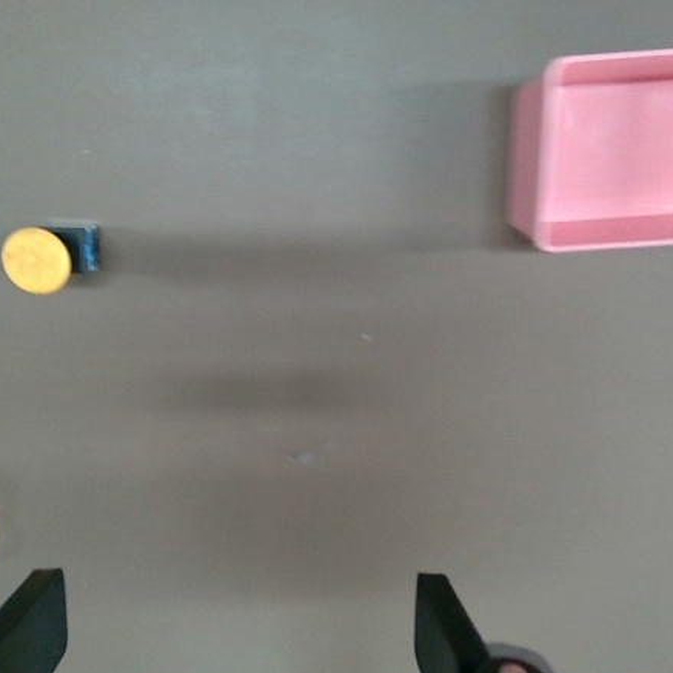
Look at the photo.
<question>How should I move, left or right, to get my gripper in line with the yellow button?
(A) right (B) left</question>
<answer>B</answer>
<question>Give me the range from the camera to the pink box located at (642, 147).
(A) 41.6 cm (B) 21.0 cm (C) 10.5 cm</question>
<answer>A</answer>
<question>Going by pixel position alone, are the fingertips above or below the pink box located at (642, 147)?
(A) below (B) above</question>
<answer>A</answer>
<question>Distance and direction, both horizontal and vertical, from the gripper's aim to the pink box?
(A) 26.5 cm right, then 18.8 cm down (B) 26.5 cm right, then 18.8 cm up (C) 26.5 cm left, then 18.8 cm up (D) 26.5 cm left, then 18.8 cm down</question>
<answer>B</answer>
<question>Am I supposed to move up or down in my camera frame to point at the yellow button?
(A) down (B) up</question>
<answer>B</answer>
